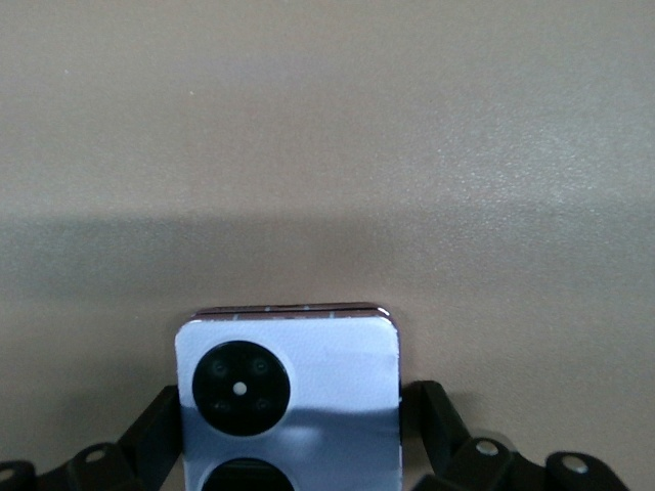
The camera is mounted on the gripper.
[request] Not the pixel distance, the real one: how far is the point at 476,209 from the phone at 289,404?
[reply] ~9.3 cm
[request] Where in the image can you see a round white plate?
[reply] I don't see the round white plate anywhere in the frame.
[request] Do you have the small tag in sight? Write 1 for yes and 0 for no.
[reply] 0
